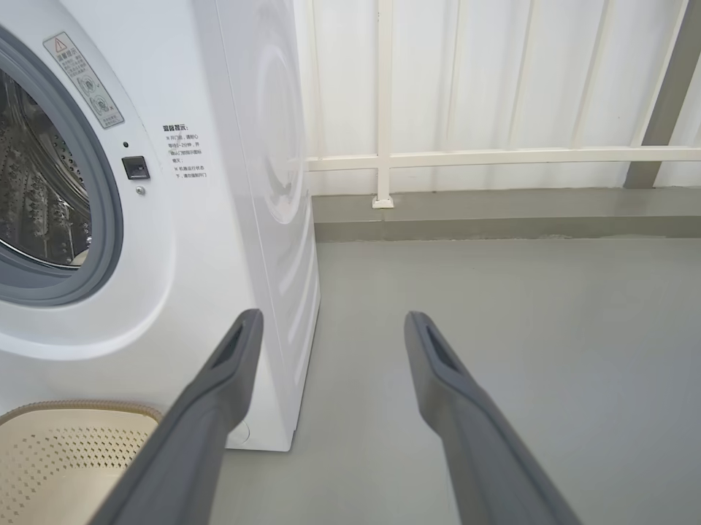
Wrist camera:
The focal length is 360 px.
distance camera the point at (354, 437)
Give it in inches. I'd estimate 22 inches.
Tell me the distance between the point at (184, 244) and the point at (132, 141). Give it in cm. It's about 10 centimetres.
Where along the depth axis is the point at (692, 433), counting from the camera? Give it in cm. 52 centimetres or so.
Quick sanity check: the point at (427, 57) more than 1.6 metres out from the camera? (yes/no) No
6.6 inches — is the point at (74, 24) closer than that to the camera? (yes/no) No
